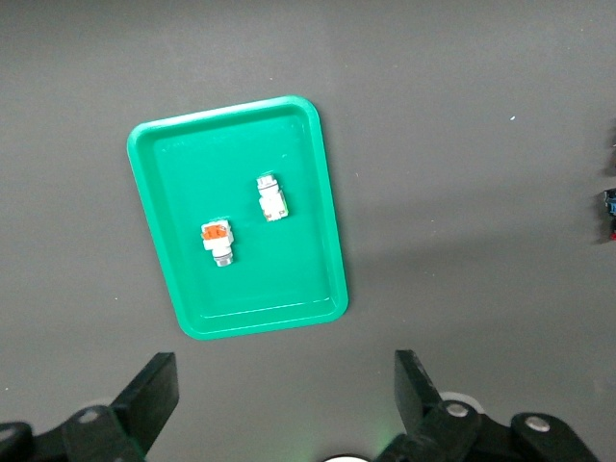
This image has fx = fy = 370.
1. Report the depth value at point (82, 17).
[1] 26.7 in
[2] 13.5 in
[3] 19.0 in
3
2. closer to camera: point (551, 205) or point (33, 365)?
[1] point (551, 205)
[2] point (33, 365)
1
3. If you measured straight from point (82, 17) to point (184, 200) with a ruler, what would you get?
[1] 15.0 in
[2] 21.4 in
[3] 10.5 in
3
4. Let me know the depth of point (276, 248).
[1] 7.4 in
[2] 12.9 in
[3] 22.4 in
3
